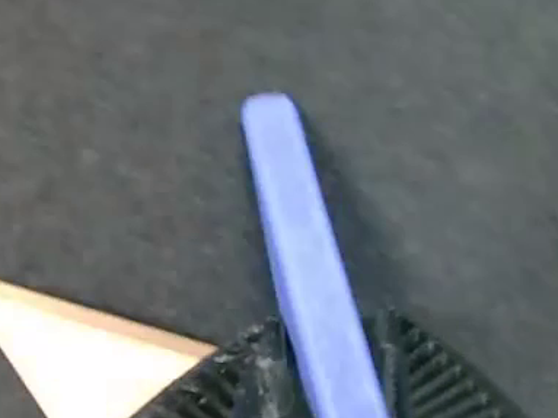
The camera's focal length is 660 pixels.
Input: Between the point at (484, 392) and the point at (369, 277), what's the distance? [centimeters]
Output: Looks like 3.7 cm.
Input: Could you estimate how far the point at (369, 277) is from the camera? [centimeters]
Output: About 13.2 cm from the camera.
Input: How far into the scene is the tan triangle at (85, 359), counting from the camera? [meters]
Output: I'd estimate 0.124 m.
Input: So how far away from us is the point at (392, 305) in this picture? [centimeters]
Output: I'd say 13.6 cm.
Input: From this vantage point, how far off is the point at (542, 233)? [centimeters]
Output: Close to 13.6 cm.
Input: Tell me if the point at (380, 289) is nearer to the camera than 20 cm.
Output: Yes.
